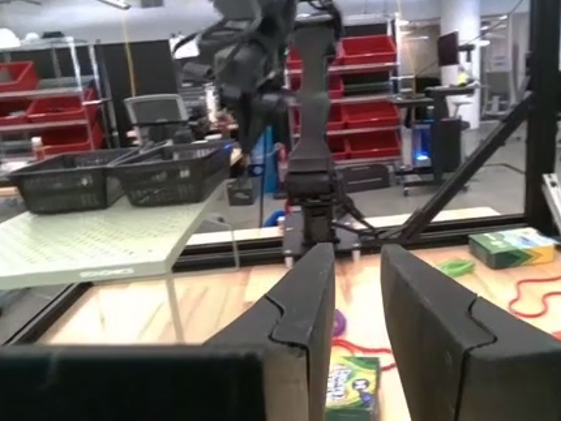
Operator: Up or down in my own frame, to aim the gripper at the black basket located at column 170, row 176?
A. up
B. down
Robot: B. down
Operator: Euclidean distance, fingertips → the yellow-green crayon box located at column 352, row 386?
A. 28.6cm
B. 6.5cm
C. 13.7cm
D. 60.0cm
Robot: A. 28.6cm
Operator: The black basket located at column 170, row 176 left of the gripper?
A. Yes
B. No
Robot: A. Yes
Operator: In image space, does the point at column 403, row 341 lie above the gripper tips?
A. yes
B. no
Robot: B. no
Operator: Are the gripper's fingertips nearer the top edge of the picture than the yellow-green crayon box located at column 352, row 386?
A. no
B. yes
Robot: B. yes
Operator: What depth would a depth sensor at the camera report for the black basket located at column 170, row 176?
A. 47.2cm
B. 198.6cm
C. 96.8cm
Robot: A. 47.2cm
